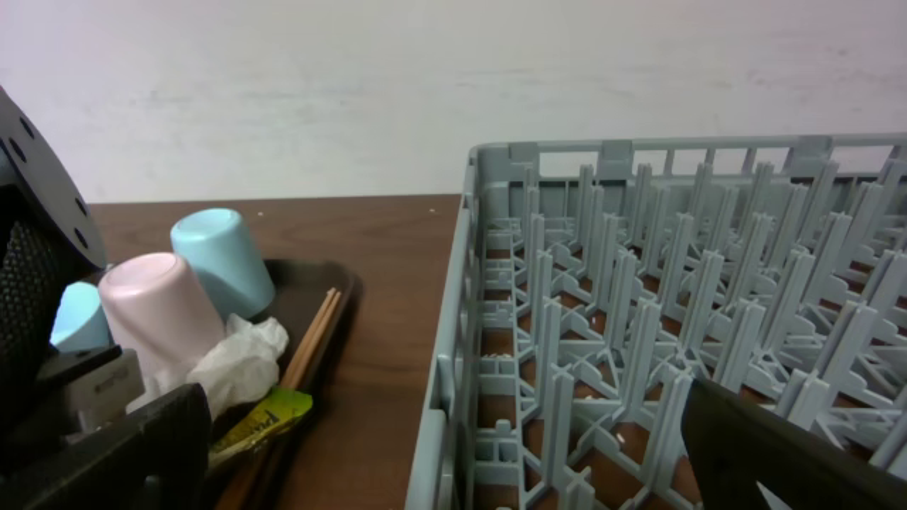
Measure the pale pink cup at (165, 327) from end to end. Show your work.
Real size: about 8.3 cm
Endpoints: (129, 261), (185, 363)
Apparent size = sqrt((185 - 129)^2 + (363 - 261)^2) = 116 px
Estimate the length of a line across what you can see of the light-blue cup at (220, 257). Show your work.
Real size: about 9.9 cm
Endpoints: (195, 213), (253, 314)
Apparent size = sqrt((253 - 195)^2 + (314 - 213)^2) = 116 px
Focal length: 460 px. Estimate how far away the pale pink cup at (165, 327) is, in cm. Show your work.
Depth = focal length * real size / apparent size = 460 * 8.3 / 116 = 32.9 cm
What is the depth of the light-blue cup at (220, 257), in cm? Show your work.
Depth = focal length * real size / apparent size = 460 * 9.9 / 116 = 39.3 cm
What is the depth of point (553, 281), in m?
0.393
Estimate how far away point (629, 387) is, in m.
0.270
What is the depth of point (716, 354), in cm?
31.8
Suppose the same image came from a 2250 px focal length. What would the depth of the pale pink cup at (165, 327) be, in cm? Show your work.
Depth = focal length * real size / apparent size = 2250 * 8.3 / 116 = 161.0 cm
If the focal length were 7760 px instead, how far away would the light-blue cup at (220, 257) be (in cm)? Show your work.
Depth = focal length * real size / apparent size = 7760 * 9.9 / 116 = 662.3 cm
